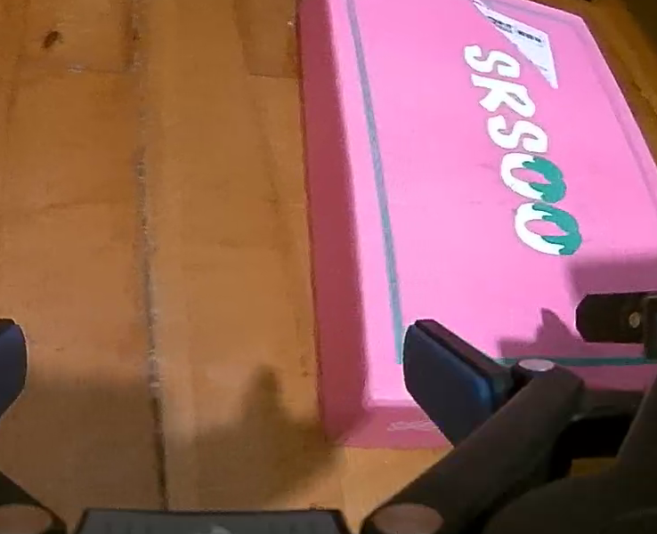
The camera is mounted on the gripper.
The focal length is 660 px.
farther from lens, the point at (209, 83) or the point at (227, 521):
the point at (209, 83)
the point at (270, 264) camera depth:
0.323 m
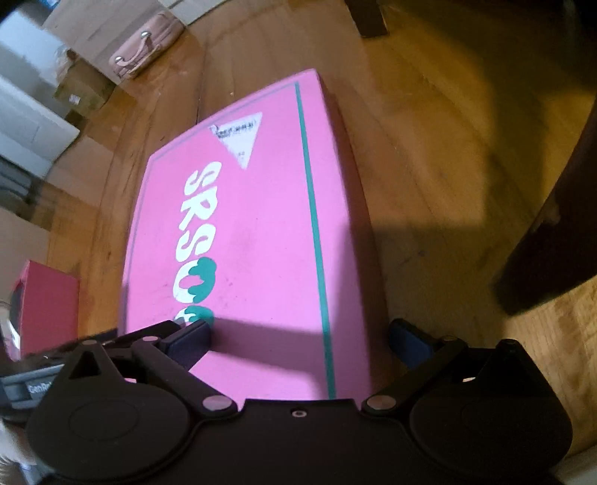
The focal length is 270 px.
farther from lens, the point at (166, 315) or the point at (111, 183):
the point at (111, 183)
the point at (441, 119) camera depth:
0.174 m
